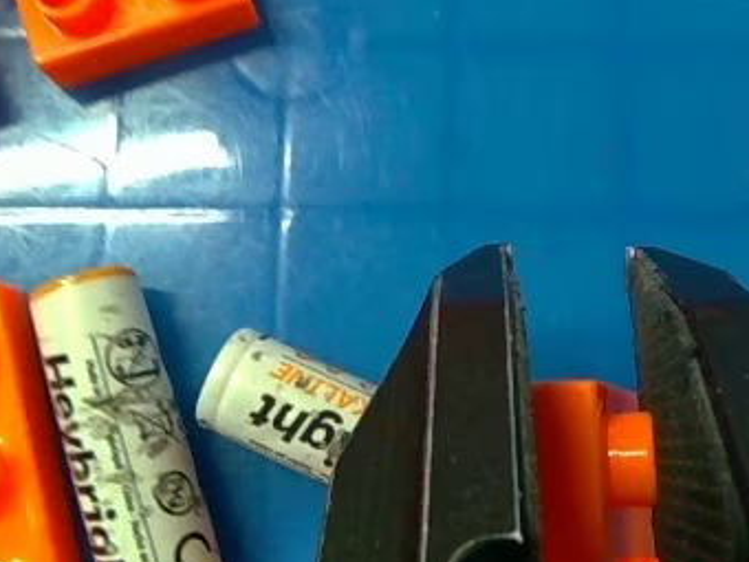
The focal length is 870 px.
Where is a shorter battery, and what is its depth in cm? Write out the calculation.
Location: (285, 404)
Opposite edges: (259, 452), (303, 355)
Apparent size = sqrt((303 - 259)**2 + (452 - 355)**2) = 107 px
Physical size ~ 1.3 cm
Depth = focal length * physical size / apparent size = 870 * 1.3 / 107 = 10.6 cm
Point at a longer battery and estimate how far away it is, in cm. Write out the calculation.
Location: (133, 466)
Opposite edges: (72, 482), (189, 449)
Apparent size = sqrt((189 - 72)**2 + (482 - 449)**2) = 122 px
Physical size ~ 1.4 cm
Depth = focal length * physical size / apparent size = 870 * 1.4 / 122 = 10.0 cm
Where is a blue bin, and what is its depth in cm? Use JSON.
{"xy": [628, 93], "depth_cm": 13.3}
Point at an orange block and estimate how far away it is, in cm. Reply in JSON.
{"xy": [595, 457], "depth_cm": 8.7}
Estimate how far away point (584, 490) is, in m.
0.09
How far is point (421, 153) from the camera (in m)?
0.13
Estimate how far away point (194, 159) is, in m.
0.13
